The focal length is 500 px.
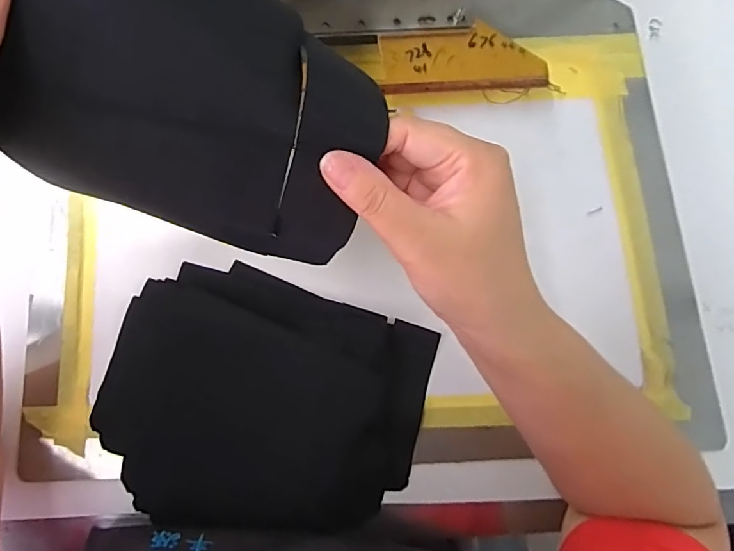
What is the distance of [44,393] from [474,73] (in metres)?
0.44

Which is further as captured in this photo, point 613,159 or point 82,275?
point 613,159

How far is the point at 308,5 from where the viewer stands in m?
0.42

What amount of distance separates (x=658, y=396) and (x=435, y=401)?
0.17 meters

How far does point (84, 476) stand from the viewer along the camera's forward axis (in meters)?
0.35

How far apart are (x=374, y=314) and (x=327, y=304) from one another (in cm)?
3.8

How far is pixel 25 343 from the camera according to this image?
1.173 feet

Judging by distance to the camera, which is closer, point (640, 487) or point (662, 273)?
point (640, 487)

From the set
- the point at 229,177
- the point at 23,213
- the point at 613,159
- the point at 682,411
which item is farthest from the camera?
the point at 613,159

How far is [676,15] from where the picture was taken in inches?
19.47

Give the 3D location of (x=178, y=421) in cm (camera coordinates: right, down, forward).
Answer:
(-14.8, 11.4, 37.2)

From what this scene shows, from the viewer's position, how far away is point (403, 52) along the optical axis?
431 millimetres

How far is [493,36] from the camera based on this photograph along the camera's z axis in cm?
44.2

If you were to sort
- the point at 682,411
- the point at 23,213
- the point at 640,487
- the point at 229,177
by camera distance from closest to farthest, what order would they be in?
1. the point at 229,177
2. the point at 640,487
3. the point at 23,213
4. the point at 682,411

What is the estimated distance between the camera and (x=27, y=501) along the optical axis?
0.34 metres

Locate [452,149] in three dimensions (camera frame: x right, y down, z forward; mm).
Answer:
(34, -53, 215)

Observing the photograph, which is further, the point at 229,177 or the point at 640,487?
the point at 640,487

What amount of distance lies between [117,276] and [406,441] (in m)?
0.26

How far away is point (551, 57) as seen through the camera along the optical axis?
475mm

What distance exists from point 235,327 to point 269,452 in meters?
0.10

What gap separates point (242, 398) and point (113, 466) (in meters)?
0.11

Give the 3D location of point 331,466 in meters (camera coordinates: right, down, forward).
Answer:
(-0.030, 0.145, 0.380)

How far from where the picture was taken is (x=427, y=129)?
21.5cm
